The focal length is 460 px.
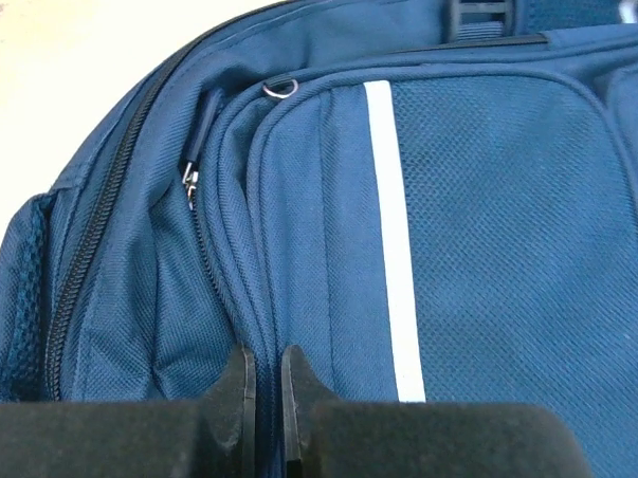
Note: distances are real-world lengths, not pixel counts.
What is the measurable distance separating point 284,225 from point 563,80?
0.420 ft

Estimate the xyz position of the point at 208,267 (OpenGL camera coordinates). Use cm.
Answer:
(-3.7, -0.9, -15.2)

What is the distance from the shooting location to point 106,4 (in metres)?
0.206

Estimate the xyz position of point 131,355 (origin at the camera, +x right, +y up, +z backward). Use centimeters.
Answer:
(-6.1, -3.8, -14.3)

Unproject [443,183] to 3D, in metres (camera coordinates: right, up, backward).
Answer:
(0.045, 0.020, -0.172)

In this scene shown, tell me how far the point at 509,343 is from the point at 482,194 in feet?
0.175

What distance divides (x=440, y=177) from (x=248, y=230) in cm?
7.4

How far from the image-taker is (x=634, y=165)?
18.8 centimetres

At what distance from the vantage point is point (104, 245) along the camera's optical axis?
14.3cm

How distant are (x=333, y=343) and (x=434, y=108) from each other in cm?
9.7

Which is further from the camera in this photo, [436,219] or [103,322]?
[436,219]

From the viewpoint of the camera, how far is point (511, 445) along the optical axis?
3.3cm

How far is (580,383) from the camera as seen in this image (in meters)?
0.158

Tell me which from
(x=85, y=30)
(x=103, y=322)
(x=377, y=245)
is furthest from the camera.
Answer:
(x=85, y=30)

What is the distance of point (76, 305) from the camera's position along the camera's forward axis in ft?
0.459

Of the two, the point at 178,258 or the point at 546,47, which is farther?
the point at 546,47

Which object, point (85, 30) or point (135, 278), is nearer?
point (135, 278)

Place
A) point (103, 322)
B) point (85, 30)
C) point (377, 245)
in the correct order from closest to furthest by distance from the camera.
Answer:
point (103, 322), point (377, 245), point (85, 30)

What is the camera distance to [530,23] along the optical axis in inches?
8.80

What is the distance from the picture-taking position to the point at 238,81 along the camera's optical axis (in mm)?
173

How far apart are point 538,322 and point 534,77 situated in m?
0.099

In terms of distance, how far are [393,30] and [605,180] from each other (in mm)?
105

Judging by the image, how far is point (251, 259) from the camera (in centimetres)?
14.6
